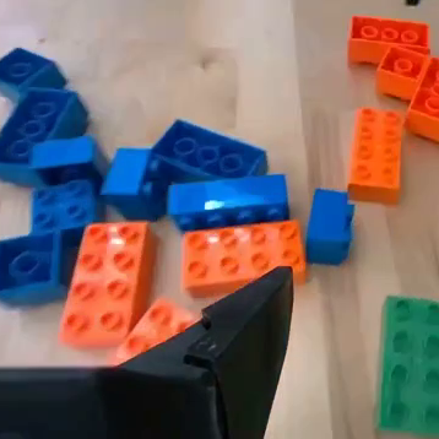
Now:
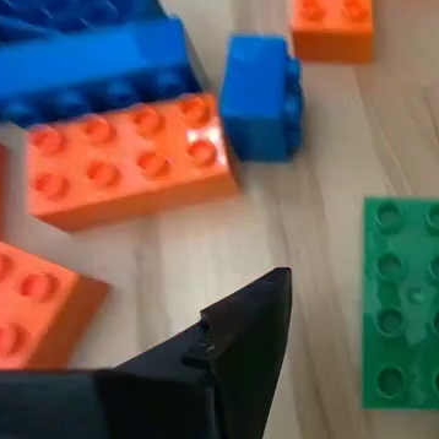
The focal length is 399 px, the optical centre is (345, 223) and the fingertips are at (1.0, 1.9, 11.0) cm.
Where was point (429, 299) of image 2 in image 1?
[424, 363]
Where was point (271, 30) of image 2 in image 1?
[333, 179]
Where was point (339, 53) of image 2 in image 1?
[376, 197]
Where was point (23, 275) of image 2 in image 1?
[178, 322]
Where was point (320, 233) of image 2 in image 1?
[355, 314]
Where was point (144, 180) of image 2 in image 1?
[253, 271]
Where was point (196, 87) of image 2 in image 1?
[288, 215]
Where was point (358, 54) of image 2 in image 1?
[388, 200]
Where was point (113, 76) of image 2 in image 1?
[243, 207]
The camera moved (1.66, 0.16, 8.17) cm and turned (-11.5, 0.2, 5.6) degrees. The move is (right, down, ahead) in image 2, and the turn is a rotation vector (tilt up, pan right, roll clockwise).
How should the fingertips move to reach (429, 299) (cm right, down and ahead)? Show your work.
Same point in image 1: (424, 363)
Lens distortion: small
With the camera's turn undone = (424, 363) rotated by (11.5, -0.2, -5.6) degrees = (428, 270)
Shift in y = 270 − 299 = -29 px
Pixels from centre = 270 − 223 = 47 px
Depth = (focal length × move down − pixels from centre × move ahead) / shift = (399 × 0.16 − 47 × 8.17) / (-29) = (63.84 − 383.99) / (-29) = -320.15 / (-29) = 11.0 cm
Right of the camera = (x − centre x) × depth / focal length = (429 − 345) × 11.0 / 399 = 2.3 cm
Down from the camera = (y − centre y) × depth / focal length = (299 − 223) × 11.0 / 399 = 2.1 cm
Offset = (right, down, depth) − fingertips = (2.3, 2.1, 11.0) − (1.0, 1.9, 11.0) = (1.3, 0.2, 0.0) cm
Would closing now pinch that exact spot? yes
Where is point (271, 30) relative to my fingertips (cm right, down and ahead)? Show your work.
Same point in image 1: (333, 179)
Lens distortion: small
With the camera's turn undone = (333, 179) rotated by (11.5, -0.2, -5.6) degrees = (323, 97)
Shift in y = 97 − 30 = 67 px
Pixels from centre = 97 − 223 = -126 px
Depth = (focal length × move down − pixels from centre × move ahead) / shift = (399 × 0.16 − (-126) × 8.17) / 67 = (63.84 − (-1029.42)) / 67 = 1093.26 / 67 = 16.3 cm
Right of the camera = (x − centre x) × depth / focal length = (271 − 345) × 16.3 / 399 = -3.0 cm
Down from the camera = (y − centre y) × depth / focal length = (30 − 223) × 16.3 / 399 = -7.9 cm
Offset = (right, down, depth) − fingertips = (-3.0, -7.9, 16.3) − (1.0, 1.9, 11.0) = (-4.0, -9.8, 5.3) cm
Would closing now pinch that exact spot? no
